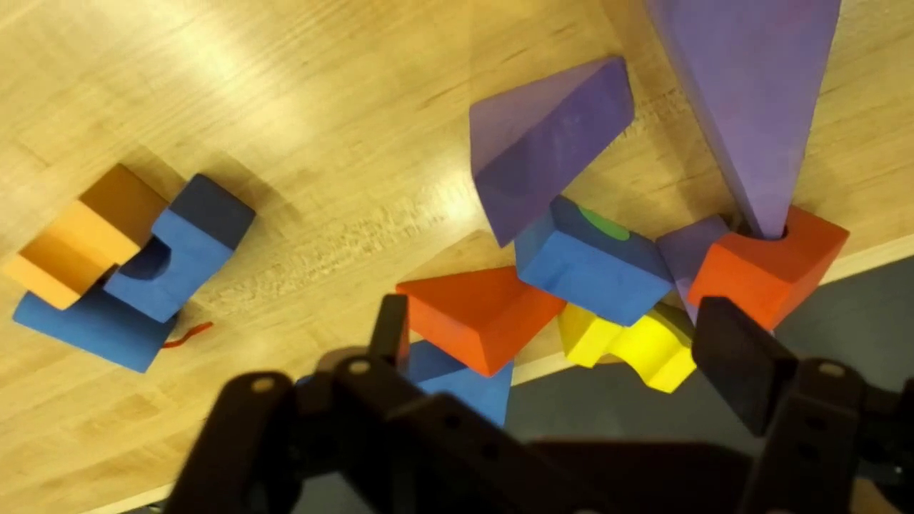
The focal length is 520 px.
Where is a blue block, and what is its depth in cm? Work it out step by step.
Pixel: (600, 275)
Edge pixels: (573, 304), (613, 224)
Apparent size = √((613 − 573)² + (304 − 224)²) = 89 px
Real size ≈ 5.1 cm
Distance = focal length × real size ÷ apparent size = 520 × 5.1 ÷ 89 = 29.8 cm
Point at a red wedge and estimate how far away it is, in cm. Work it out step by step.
Pixel: (479, 313)
Edge pixels: (443, 349), (500, 267)
Apparent size = √((500 − 443)² + (349 − 267)²) = 100 px
Real size ≈ 6.0 cm
Distance = focal length × real size ÷ apparent size = 520 × 6.0 ÷ 100 = 31.2 cm
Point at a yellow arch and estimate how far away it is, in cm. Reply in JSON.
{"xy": [632, 343], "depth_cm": 32.3}
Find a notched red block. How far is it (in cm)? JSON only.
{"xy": [775, 265], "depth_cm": 24.2}
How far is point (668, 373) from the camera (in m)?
0.319
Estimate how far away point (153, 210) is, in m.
0.282
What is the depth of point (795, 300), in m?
0.257
